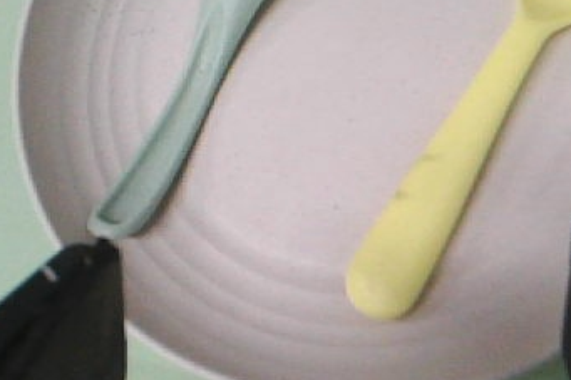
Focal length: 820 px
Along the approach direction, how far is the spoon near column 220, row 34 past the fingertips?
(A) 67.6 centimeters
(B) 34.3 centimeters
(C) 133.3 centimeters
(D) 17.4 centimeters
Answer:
D
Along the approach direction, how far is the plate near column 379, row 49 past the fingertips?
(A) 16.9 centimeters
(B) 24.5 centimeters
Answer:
A
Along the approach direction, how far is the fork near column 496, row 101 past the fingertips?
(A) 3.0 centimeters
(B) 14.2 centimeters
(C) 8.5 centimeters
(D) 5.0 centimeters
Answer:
B
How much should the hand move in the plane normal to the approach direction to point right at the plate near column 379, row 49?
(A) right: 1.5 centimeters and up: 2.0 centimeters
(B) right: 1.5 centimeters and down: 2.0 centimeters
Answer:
B
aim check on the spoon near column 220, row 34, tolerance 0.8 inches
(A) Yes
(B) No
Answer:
B
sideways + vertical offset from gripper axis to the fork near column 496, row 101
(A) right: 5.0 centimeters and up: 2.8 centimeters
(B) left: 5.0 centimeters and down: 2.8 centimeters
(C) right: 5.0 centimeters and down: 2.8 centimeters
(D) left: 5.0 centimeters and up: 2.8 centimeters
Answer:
C
